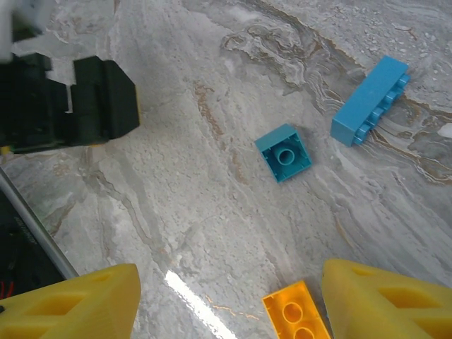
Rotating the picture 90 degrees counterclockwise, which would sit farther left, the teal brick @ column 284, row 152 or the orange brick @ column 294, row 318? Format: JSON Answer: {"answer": "the teal brick"}
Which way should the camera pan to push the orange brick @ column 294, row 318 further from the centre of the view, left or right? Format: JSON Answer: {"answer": "left"}
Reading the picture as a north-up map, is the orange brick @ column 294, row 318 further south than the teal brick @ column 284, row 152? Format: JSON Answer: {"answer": "yes"}
